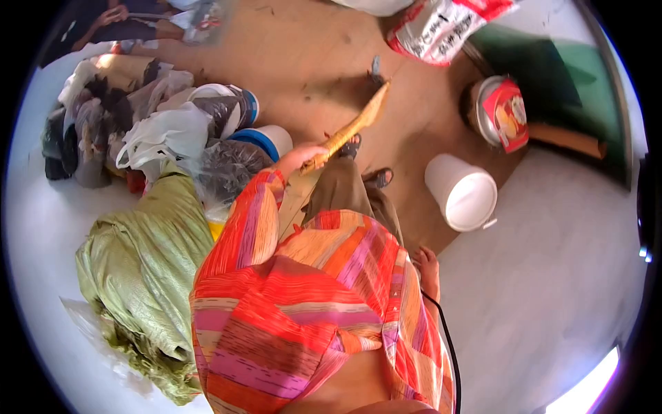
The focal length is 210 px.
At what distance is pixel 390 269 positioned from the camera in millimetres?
323

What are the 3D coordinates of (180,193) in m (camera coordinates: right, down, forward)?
(-0.463, -0.045, 0.535)

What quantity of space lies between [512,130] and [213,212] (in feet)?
4.723

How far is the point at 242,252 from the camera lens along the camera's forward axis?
185mm

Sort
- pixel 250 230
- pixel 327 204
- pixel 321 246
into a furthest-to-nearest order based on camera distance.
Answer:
1. pixel 327 204
2. pixel 321 246
3. pixel 250 230

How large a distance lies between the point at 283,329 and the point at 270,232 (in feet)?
0.407

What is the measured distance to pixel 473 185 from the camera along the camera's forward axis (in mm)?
807

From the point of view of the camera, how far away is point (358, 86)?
1033mm

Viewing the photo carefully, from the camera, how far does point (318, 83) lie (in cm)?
104.1

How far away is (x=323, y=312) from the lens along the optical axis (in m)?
0.173

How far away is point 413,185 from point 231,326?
4.372ft

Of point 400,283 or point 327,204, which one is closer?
point 400,283

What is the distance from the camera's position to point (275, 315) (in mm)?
138

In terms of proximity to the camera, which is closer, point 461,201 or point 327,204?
point 327,204

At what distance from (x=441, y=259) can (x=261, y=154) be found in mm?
1417

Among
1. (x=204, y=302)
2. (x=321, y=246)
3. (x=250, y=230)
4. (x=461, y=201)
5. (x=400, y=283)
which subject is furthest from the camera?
(x=461, y=201)

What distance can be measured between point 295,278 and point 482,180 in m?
0.985

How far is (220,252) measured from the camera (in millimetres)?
177

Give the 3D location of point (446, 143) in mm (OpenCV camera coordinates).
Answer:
(736, -408, 1164)

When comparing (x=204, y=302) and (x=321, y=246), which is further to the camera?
(x=321, y=246)

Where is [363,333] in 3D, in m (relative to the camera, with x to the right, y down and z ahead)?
(0.033, 0.125, 0.183)

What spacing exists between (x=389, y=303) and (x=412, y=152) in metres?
1.132

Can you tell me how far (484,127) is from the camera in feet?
2.740
